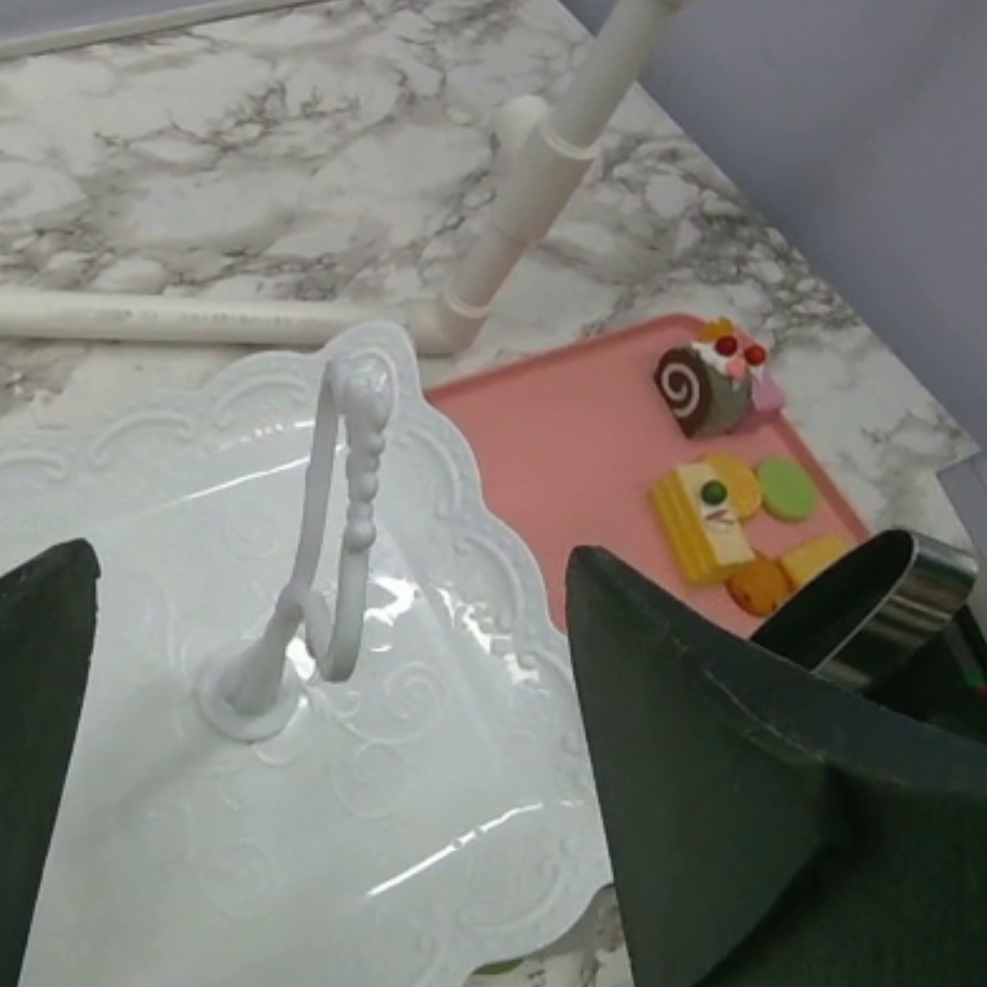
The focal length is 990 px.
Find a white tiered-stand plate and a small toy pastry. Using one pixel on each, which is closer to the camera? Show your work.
White tiered-stand plate: at (319, 882), depth ~ 19.6 cm
Small toy pastry: at (695, 511), depth ~ 56.8 cm
Compare the depths: 19.6 < 56.8
Answer: white tiered-stand plate
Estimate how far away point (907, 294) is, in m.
0.76
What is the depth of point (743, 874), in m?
0.08
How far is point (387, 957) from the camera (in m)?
0.19
